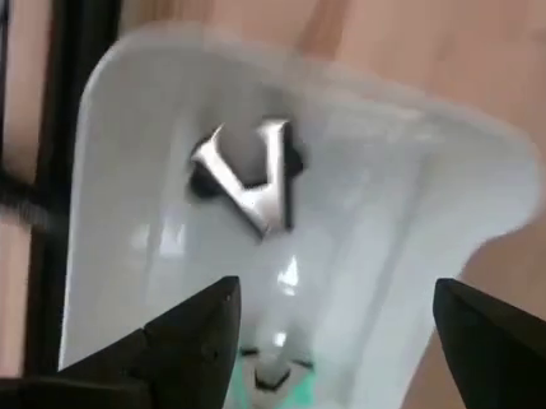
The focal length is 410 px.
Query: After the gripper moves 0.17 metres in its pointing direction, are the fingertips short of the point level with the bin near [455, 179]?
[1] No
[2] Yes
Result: 1
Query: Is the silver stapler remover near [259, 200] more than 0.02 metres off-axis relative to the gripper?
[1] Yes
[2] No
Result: 1
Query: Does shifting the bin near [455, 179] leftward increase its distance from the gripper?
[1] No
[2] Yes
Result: 1
